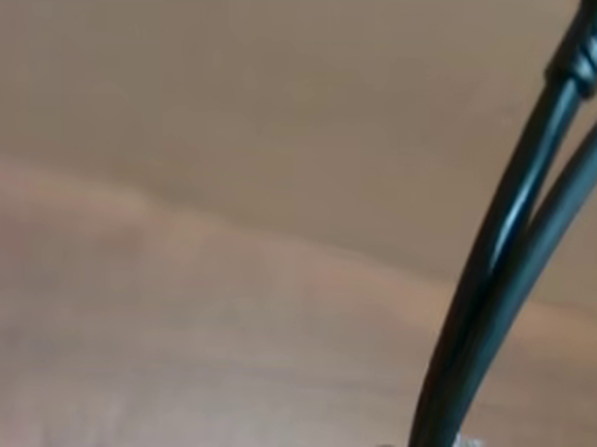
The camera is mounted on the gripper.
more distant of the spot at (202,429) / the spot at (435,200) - The spot at (435,200)
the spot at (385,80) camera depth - 59 cm
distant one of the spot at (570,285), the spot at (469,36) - The spot at (570,285)
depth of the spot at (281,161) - 66 cm
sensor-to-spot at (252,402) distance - 59 cm
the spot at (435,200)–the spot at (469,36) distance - 19 cm
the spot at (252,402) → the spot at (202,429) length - 5 cm
